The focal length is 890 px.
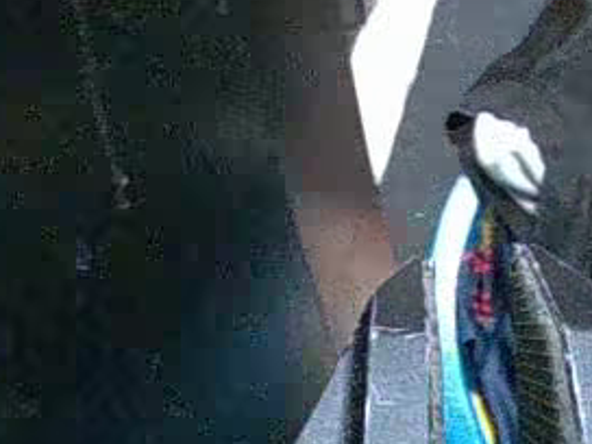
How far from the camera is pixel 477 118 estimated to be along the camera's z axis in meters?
0.372

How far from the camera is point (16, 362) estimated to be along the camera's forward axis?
0.503 feet

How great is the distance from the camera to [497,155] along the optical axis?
33.8 cm

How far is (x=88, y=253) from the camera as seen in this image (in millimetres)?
172

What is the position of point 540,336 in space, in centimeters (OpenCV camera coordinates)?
(2.5, 1.2, 9.1)

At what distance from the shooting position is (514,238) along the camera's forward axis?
1.066ft

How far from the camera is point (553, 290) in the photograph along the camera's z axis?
0.305 ft

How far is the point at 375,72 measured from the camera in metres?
1.138

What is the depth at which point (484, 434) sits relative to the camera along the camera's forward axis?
11.78 inches

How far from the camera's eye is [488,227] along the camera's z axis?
1.108 ft
